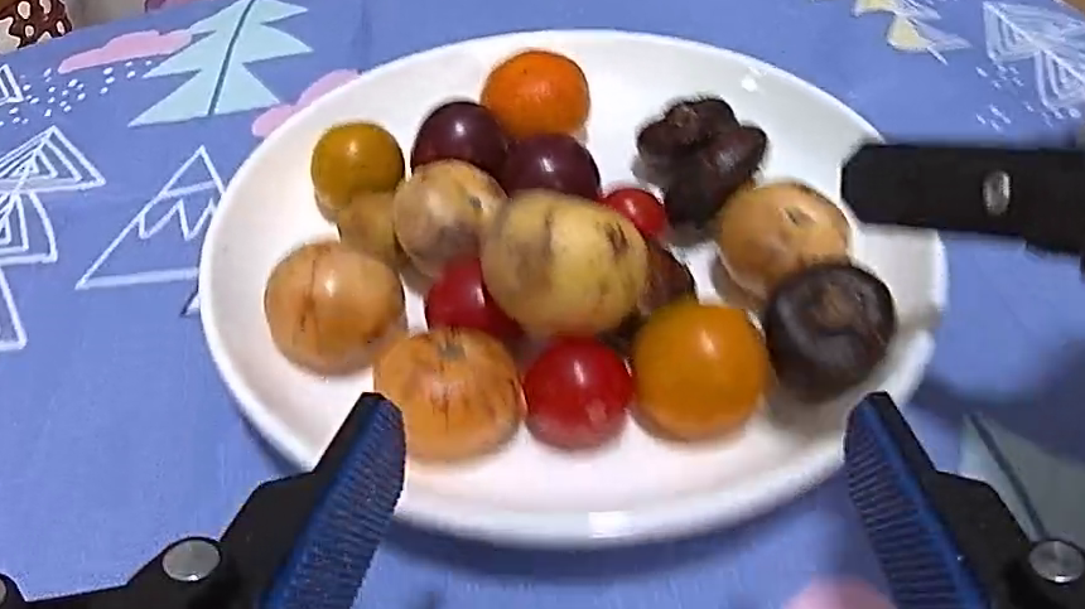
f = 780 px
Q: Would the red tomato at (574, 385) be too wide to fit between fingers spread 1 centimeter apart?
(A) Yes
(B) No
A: (A) Yes
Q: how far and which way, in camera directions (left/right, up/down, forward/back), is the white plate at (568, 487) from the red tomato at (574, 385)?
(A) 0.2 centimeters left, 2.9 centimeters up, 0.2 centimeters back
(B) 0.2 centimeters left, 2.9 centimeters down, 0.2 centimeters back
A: (B) 0.2 centimeters left, 2.9 centimeters down, 0.2 centimeters back
